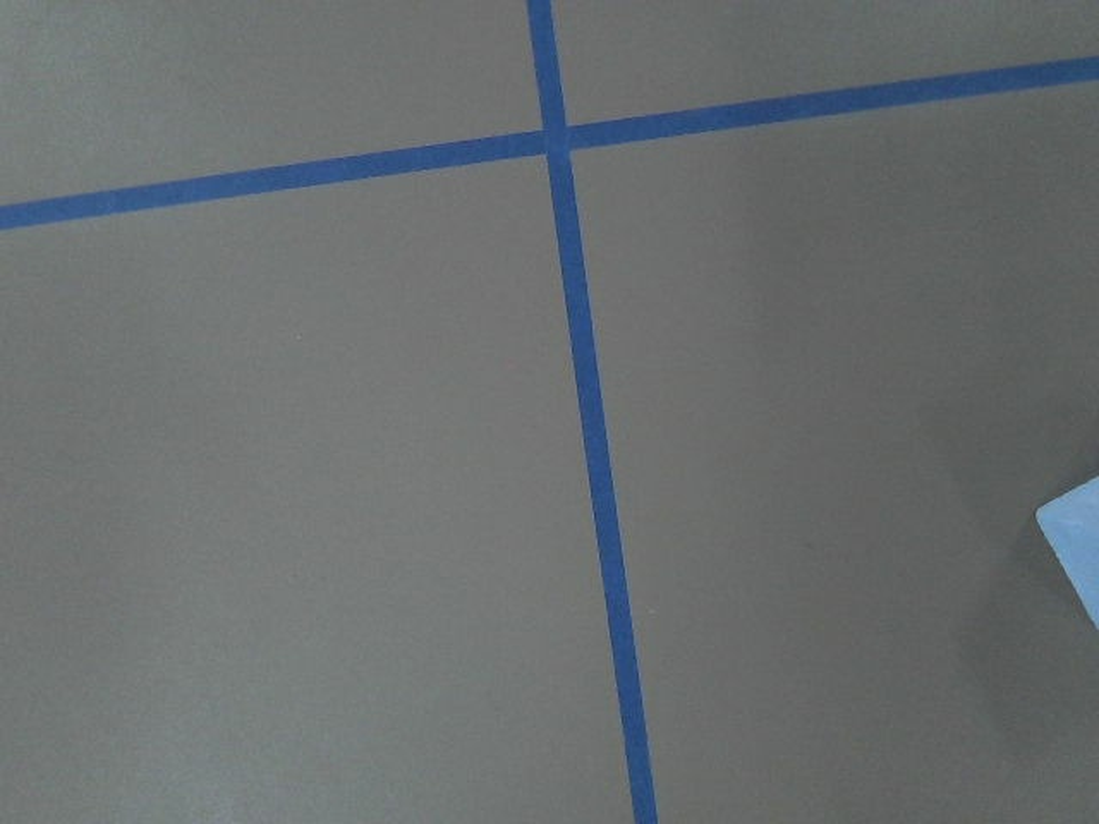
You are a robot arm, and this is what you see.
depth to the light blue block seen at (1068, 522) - 31.5 cm
